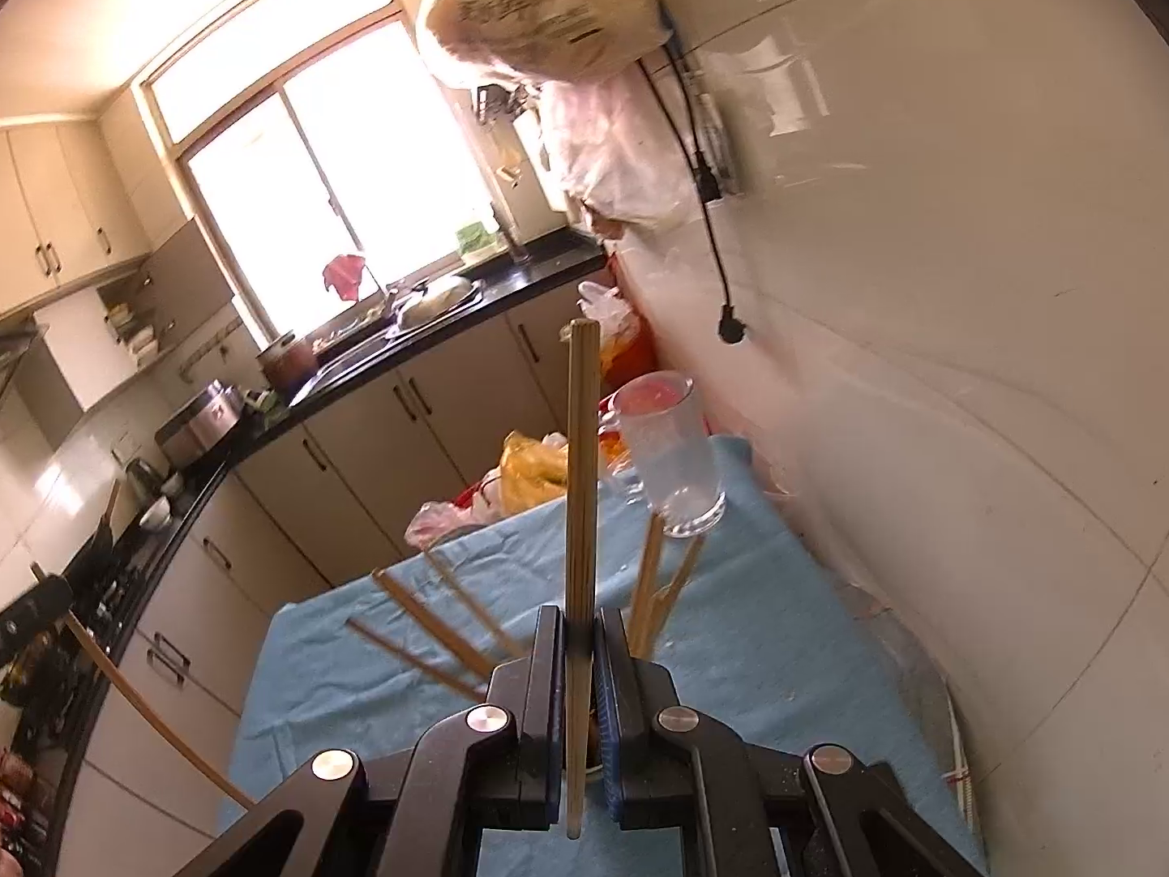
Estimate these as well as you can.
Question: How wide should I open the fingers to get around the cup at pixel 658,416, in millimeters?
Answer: 75 mm

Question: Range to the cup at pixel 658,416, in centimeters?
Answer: 42.4 cm

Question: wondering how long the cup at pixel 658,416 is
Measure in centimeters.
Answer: 16.8 cm

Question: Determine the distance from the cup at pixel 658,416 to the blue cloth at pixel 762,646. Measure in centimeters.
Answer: 21.5 cm

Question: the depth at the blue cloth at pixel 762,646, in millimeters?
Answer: 374 mm

